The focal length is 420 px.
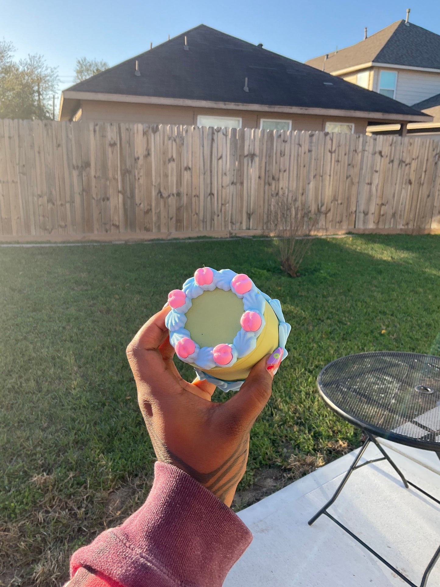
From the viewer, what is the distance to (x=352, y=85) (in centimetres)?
1461

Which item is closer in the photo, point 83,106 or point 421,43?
point 83,106

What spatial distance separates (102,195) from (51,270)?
106 inches

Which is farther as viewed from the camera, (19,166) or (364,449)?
(19,166)

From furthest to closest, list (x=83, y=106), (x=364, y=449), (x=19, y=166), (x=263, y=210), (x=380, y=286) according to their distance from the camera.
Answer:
(x=83, y=106) → (x=263, y=210) → (x=19, y=166) → (x=380, y=286) → (x=364, y=449)

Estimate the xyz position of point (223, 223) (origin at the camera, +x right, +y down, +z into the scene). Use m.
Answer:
(0.06, -1.48, 8.94)

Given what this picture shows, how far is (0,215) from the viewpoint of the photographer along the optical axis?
7.83 metres

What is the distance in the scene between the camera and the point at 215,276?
1125 millimetres

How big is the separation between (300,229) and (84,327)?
12.8 feet

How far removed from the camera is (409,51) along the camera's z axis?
885 inches

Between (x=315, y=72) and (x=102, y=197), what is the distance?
1037cm

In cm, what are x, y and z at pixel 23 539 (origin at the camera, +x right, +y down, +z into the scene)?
(-85, 106, 181)

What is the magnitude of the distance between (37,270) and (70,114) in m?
10.8

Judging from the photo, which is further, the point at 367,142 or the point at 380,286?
the point at 367,142

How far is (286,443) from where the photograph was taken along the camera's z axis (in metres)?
2.53

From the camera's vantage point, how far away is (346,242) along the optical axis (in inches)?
343

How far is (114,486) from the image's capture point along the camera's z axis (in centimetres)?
213

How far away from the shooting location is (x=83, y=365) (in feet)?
11.0

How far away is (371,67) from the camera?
21359 mm

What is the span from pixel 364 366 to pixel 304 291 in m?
3.19

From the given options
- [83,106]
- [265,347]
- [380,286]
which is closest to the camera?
[265,347]

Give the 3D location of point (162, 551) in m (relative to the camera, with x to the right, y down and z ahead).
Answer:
(-0.10, 0.46, 0.75)

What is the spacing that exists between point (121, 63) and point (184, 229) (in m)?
6.55
